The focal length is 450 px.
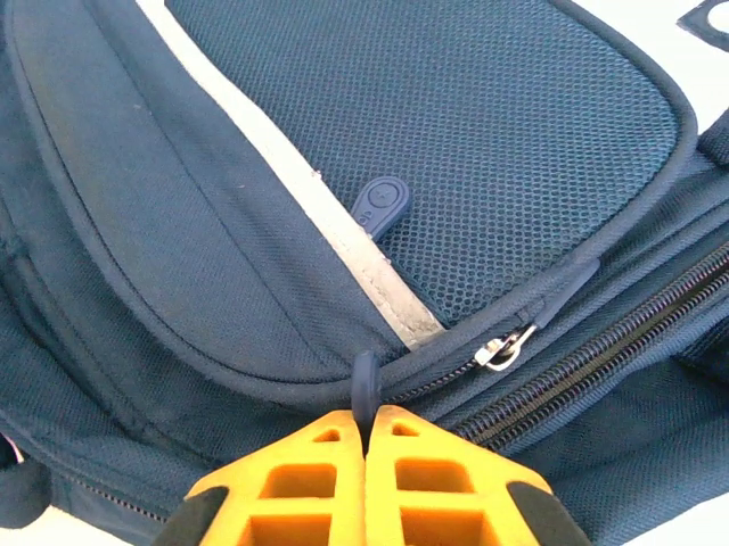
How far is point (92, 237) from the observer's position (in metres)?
0.139

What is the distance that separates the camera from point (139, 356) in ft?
0.467

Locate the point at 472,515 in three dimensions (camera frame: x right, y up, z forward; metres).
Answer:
(0.015, -0.032, 0.059)

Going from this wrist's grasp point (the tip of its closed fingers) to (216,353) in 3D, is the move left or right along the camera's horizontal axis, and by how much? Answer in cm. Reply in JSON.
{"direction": "left", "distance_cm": 4.1}

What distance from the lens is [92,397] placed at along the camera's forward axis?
0.141 metres

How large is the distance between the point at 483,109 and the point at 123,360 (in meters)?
0.138

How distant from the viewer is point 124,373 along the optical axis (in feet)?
0.461

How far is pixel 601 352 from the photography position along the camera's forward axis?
4.40 inches

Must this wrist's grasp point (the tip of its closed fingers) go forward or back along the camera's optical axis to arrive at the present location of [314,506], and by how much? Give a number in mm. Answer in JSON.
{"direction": "back", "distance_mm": 34}

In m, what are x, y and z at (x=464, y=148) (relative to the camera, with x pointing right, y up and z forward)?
(0.031, 0.037, 0.132)

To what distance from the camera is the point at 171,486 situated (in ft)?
0.392

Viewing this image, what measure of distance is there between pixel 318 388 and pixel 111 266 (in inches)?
2.94

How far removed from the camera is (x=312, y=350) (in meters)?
0.119

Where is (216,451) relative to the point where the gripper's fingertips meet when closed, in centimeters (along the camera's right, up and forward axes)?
(-4.4, -1.7, 3.6)

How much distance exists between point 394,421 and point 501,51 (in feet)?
0.402

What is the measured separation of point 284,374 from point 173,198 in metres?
0.069

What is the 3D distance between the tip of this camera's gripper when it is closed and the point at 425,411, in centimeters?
2.5

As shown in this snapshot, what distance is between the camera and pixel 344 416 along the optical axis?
0.285ft

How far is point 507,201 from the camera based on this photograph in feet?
0.403

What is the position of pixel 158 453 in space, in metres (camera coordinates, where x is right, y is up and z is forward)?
(-0.058, -0.052, 0.127)

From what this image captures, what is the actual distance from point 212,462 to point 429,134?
0.381 feet

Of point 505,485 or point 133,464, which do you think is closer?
point 505,485

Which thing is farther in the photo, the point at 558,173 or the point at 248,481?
the point at 558,173

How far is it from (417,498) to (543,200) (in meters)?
0.089
